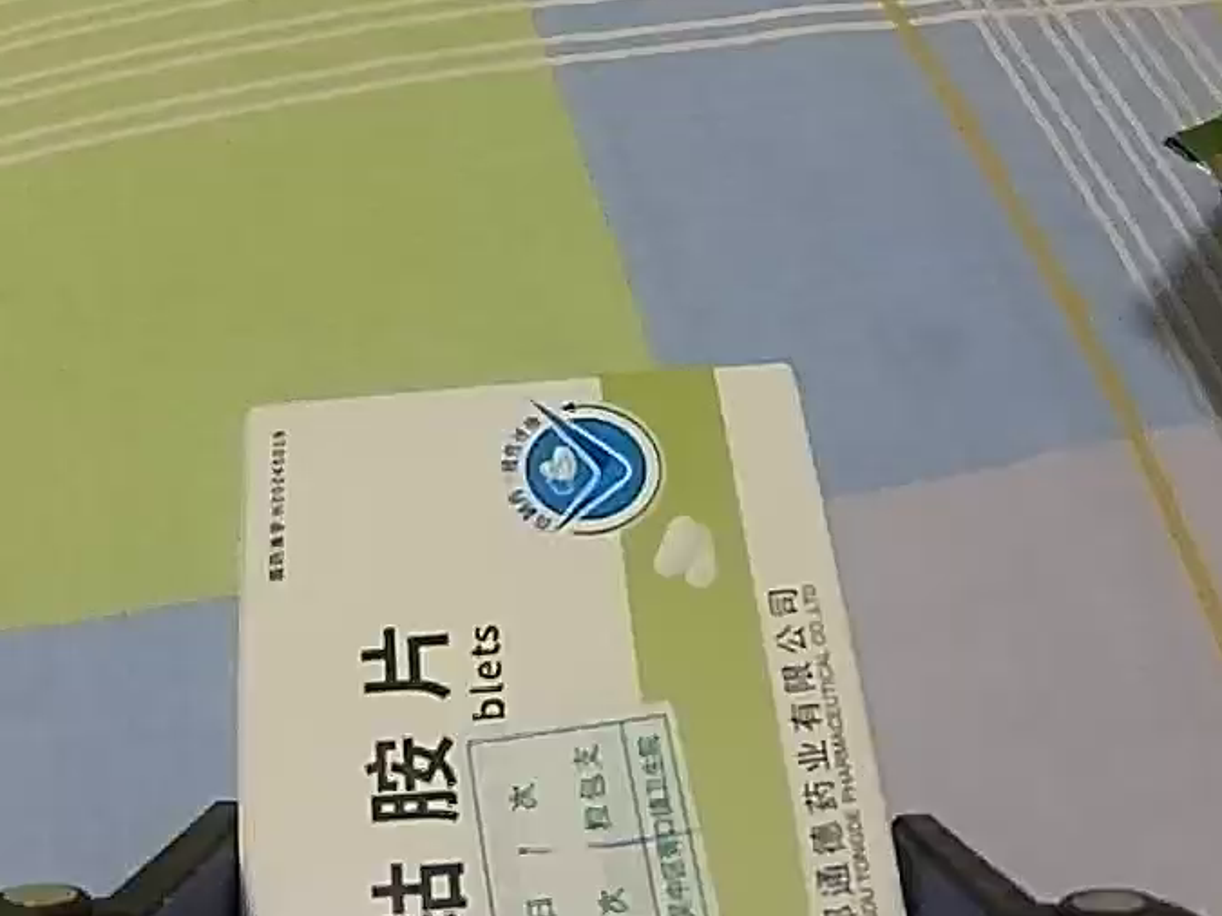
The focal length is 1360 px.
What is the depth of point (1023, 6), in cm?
25.1
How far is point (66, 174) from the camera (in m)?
0.225
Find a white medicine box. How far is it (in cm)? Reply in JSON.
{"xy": [551, 699], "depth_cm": 14.7}
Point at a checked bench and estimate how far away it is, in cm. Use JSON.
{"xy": [171, 265], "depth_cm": 21.5}
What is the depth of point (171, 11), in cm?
24.6
